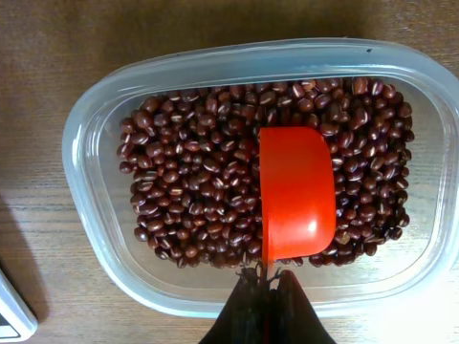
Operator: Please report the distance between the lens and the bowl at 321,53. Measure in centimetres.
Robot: 10.2 centimetres
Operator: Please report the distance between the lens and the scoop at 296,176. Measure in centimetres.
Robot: 12.0 centimetres
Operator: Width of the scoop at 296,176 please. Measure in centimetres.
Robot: 2.9 centimetres
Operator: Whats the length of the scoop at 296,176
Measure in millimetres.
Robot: 52 millimetres
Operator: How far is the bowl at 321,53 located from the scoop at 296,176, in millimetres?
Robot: 45 millimetres
